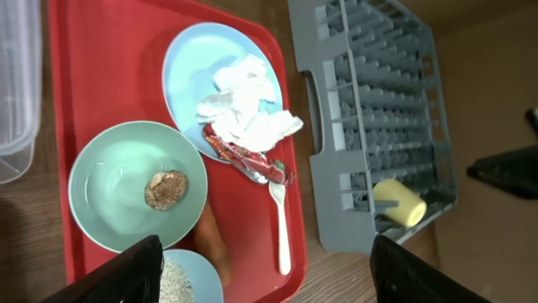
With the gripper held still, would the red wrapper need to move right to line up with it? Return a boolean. true
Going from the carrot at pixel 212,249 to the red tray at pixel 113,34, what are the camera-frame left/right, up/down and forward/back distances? 4.1 inches left, 9.0 inches up, 0.4 inches back
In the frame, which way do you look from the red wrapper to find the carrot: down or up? down
